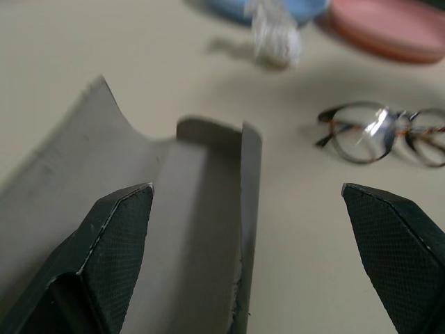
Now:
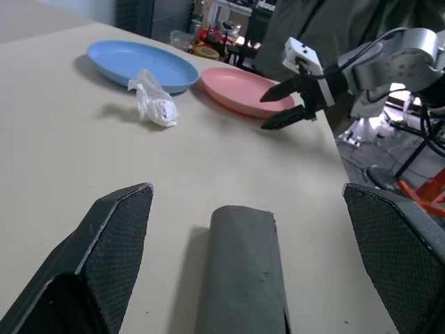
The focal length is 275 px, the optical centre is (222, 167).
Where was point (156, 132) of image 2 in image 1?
[271, 73]
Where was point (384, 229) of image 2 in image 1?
on the gripper
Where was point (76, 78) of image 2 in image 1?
[184, 8]
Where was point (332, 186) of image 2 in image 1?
out of view
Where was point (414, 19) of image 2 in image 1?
out of view
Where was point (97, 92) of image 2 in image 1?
[205, 23]
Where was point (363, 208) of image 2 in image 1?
on the gripper
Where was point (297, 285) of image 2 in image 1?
out of view
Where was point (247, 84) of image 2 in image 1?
[388, 15]
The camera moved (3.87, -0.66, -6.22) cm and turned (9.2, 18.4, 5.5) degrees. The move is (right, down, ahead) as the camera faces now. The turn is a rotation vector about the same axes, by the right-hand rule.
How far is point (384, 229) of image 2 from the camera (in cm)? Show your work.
In image 1: it moves with the camera, so can't triangulate
Depth ≈ 7.7 cm
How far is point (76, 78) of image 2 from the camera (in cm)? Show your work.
In image 1: (184, 8)
Lens distortion: small
Without the rotation = (184, 8) rotated by (-9.2, -18.4, -5.5) degrees = (79, 58)
Disparity in y = 58 - 78 = -20 px
Pixels from centre = 58 - 167 = -109 px
Depth = (focal length * move down - pixels from centre * move ahead) / disparity = (275 * (-0.66) - (-109) * (-6.22)) / (-20) = (-181.5 - 677.98) / (-20) = -859.48 / (-20) = 43.0 cm
